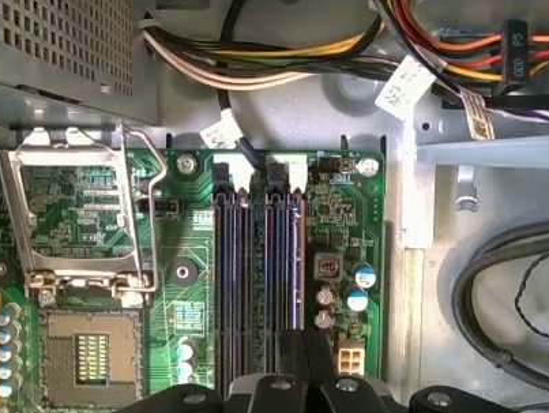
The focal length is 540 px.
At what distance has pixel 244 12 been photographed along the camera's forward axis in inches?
8.56

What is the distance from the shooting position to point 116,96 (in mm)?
164

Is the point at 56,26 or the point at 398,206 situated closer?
the point at 56,26

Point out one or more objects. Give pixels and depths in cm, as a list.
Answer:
- green motherboard (184, 274): 21.8 cm

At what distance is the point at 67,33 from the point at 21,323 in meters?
0.14

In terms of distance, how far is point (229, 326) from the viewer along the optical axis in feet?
0.70

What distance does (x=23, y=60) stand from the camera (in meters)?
0.10

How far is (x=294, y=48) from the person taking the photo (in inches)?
8.60

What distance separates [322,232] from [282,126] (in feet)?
0.15

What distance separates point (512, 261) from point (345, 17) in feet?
0.41

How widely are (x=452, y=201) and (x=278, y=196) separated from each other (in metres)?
0.08

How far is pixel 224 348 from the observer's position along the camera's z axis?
215 millimetres

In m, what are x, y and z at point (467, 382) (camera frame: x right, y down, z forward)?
(0.085, 0.077, 0.238)

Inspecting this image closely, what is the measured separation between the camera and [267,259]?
0.21 m

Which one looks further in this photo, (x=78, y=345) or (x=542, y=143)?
(x=78, y=345)

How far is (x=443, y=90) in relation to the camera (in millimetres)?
205

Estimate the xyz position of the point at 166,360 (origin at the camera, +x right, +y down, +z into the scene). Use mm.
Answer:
(-44, 63, 222)

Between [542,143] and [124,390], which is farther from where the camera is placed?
[124,390]
